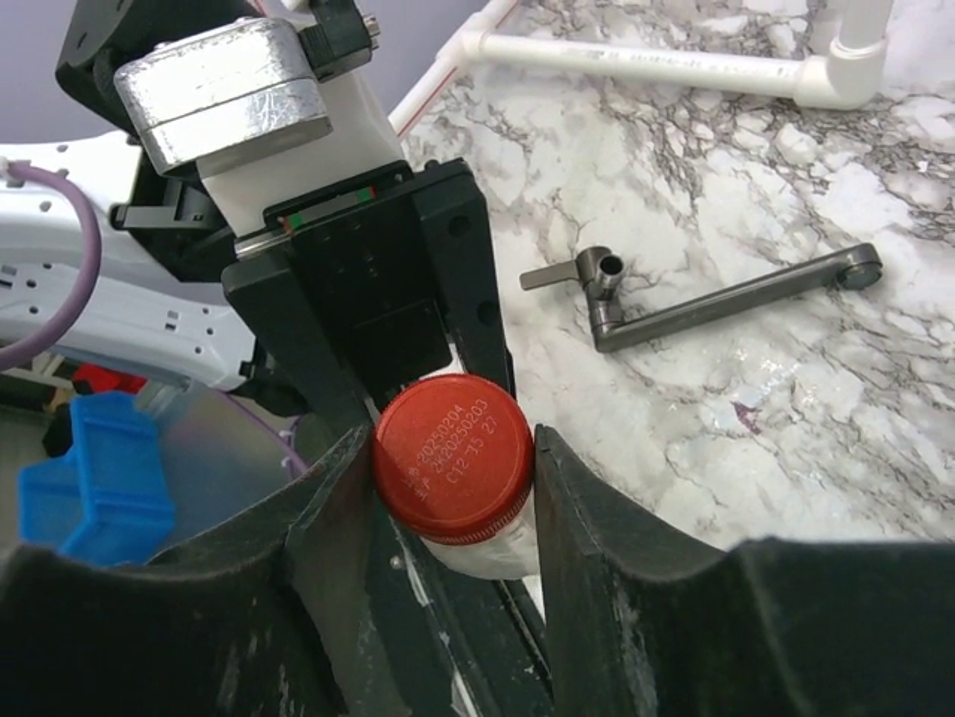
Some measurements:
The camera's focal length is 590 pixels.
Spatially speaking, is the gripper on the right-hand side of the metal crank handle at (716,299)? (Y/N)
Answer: N
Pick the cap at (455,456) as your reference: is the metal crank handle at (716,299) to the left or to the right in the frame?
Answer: right
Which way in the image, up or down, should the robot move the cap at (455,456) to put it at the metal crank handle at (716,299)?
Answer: up
